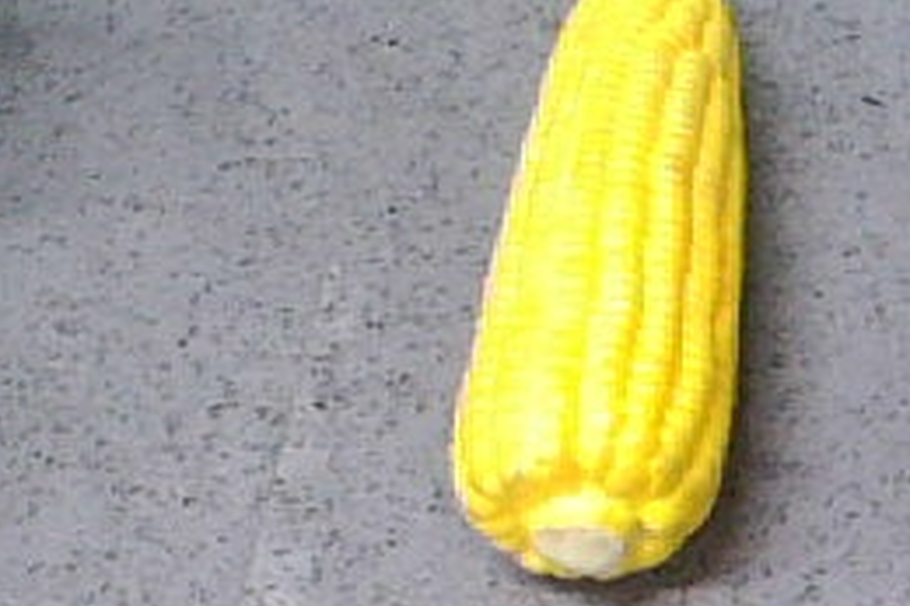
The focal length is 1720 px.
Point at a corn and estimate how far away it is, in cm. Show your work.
Position in the image: (614, 260)
Endpoints: (502, 227), (744, 285)
Span in the image = √((744 − 502)² + (285 − 227)²) = 249 px
Real span ≈ 4.9 cm
Distance = focal length × real span ÷ span in the image = 1720 × 4.9 ÷ 249 = 33.8 cm
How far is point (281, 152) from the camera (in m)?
0.417
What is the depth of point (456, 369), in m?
0.370
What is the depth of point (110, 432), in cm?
36.3
